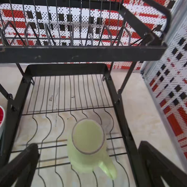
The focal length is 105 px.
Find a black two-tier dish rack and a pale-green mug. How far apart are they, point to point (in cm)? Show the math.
Black two-tier dish rack: pixel (50, 53), depth ≈ 11.5 cm
Pale-green mug: pixel (88, 142), depth ≈ 17.2 cm
Offset in the image plane ≈ 12.4 cm
Depth offset = 17.2 − 11.5 = 5.7 cm
Distance = √(offset in the image plane² + depth offset²) = √(12.4² + 5.7²) = 13.6 cm
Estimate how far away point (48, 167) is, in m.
0.249
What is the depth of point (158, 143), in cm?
30.5
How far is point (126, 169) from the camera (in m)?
0.256
